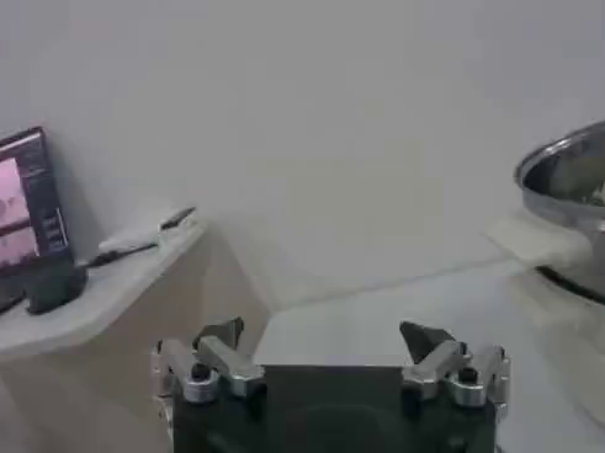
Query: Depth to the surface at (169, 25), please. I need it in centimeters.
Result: 64.0 cm
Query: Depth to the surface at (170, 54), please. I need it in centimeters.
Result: 65.4 cm
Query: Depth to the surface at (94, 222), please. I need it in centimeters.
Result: 76.8 cm
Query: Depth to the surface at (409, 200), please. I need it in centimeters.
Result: 66.9 cm
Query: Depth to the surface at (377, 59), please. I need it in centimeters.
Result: 61.1 cm
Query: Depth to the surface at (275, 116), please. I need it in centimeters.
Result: 66.0 cm
